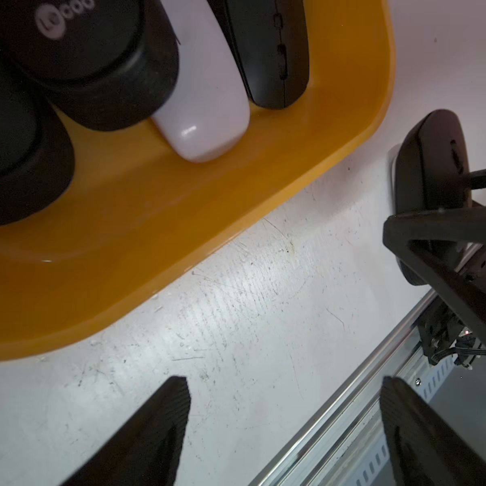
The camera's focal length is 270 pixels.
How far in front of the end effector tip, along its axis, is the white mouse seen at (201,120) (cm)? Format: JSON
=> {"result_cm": 9.4}
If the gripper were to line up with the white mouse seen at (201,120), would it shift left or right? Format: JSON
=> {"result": "left"}
